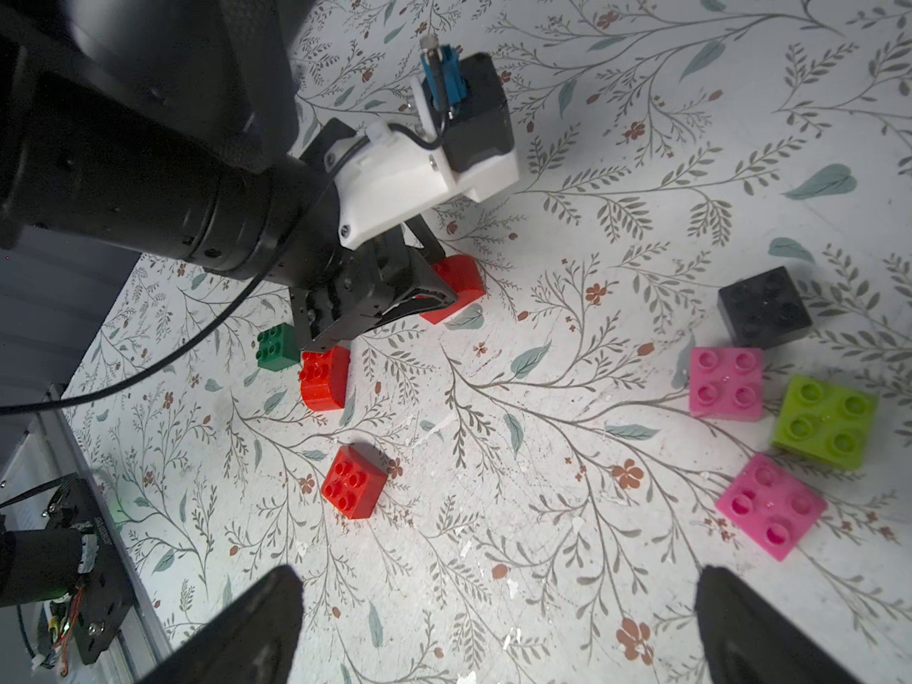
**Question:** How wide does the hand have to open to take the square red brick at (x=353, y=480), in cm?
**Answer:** About 4.2 cm

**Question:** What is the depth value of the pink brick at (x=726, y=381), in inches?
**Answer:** About 7.9 in

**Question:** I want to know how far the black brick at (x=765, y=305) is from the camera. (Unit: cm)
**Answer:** About 20.4 cm

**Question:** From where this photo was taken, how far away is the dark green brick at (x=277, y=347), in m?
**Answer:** About 0.358 m

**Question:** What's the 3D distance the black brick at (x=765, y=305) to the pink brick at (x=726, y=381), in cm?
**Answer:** About 4.1 cm

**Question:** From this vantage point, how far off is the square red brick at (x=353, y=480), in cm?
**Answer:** About 28.3 cm

